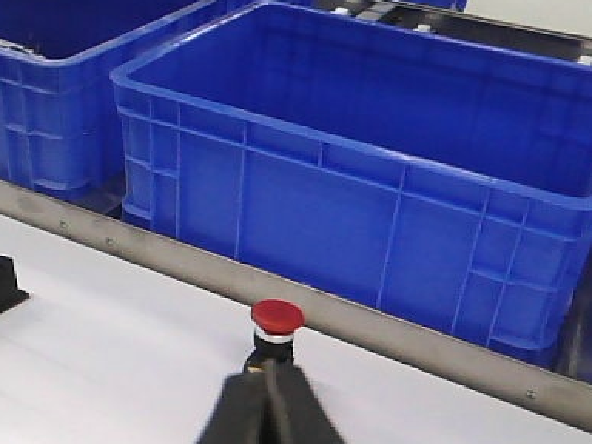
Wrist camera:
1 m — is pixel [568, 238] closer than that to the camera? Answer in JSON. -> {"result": true}
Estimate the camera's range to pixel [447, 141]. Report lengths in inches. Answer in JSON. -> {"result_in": 34.7}
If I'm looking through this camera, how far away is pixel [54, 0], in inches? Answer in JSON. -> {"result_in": 40.9}
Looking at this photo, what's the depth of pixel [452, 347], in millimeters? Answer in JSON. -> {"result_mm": 633}
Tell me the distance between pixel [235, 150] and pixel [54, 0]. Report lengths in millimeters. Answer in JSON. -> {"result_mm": 543}
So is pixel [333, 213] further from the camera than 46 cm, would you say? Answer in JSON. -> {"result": true}
